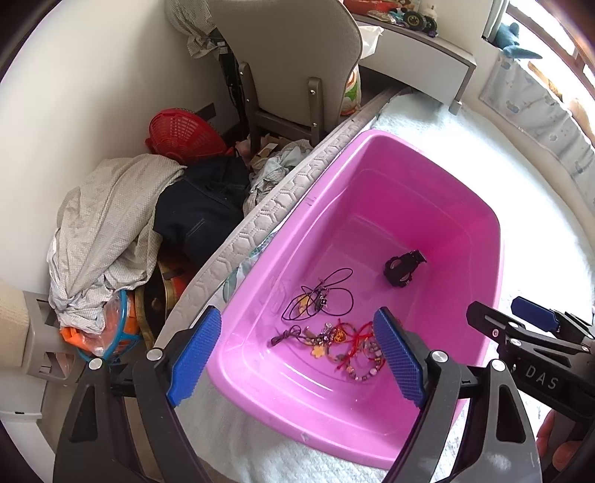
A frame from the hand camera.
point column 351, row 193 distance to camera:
346 mm
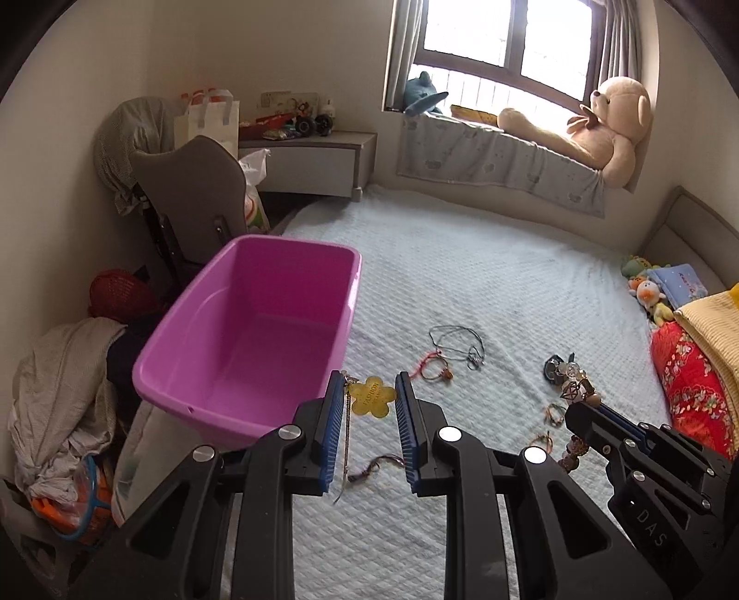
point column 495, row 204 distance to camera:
1233 mm
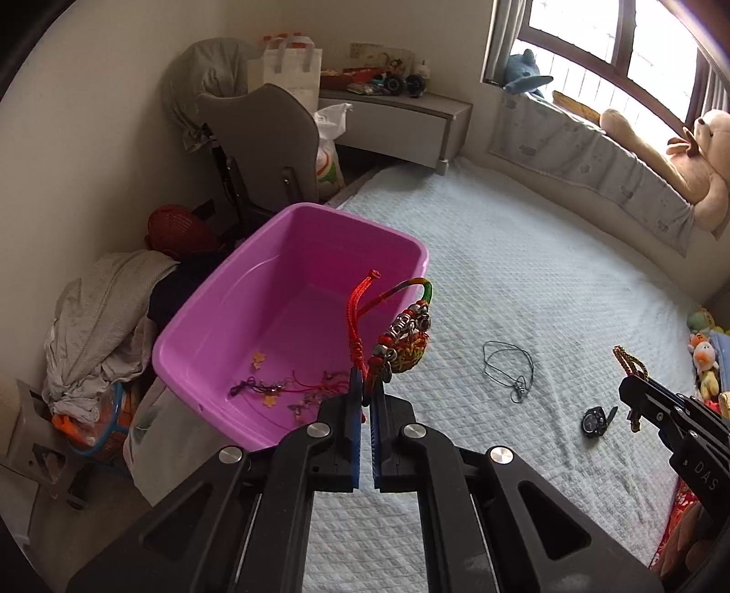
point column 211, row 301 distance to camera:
337 mm
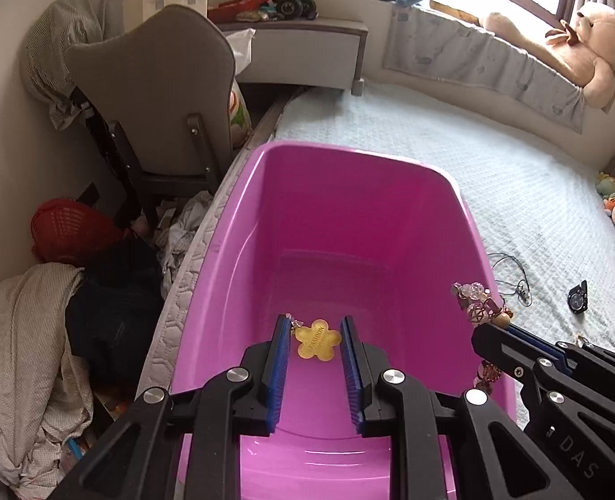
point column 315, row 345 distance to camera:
114 mm
